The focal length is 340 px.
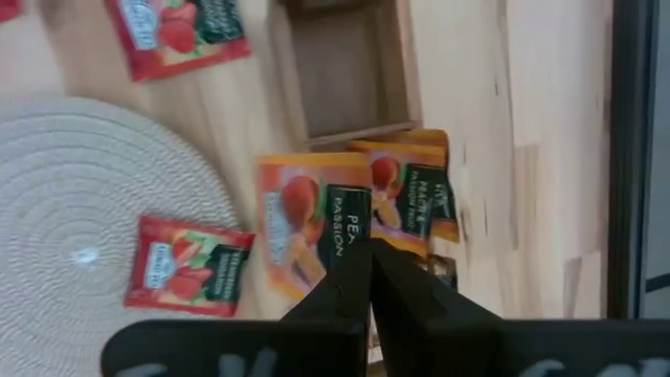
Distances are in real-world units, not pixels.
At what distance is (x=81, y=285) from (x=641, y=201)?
0.449 meters

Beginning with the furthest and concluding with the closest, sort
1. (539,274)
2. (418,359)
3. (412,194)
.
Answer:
1. (539,274)
2. (412,194)
3. (418,359)

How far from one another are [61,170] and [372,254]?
0.709 feet

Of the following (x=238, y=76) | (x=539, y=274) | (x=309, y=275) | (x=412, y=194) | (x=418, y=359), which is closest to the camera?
(x=418, y=359)

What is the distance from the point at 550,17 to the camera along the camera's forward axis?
10.31 inches

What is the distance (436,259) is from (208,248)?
0.150m

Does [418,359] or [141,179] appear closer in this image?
[418,359]

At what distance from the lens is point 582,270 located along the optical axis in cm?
32.2

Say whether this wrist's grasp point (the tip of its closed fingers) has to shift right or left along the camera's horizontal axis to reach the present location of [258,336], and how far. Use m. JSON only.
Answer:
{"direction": "left", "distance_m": 0.019}

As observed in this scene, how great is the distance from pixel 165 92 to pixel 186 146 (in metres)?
0.036

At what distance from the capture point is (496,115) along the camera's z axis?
10.63 inches

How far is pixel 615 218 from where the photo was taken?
311 mm

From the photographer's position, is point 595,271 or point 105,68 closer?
point 105,68

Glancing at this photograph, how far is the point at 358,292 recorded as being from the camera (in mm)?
69

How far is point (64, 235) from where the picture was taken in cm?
21.6

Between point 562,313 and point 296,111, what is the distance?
0.322 m

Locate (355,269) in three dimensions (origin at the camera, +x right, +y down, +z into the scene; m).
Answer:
(0.005, 0.019, 0.081)

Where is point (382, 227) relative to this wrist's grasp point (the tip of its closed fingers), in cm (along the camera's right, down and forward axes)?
(1.9, 0.6, 11.0)

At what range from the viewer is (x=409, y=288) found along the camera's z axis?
7.1cm

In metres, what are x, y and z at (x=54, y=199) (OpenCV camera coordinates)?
(-0.176, 0.006, 0.211)

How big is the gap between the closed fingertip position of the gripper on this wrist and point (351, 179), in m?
0.025

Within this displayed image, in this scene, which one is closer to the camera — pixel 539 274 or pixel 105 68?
pixel 105 68

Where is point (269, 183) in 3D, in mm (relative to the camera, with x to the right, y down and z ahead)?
(-28, -3, 145)

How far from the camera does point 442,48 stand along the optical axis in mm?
250

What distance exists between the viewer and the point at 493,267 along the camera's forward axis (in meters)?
0.300

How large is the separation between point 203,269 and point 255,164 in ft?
0.263

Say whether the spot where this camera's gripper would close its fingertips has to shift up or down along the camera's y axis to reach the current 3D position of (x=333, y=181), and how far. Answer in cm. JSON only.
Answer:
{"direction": "up", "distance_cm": 2.1}
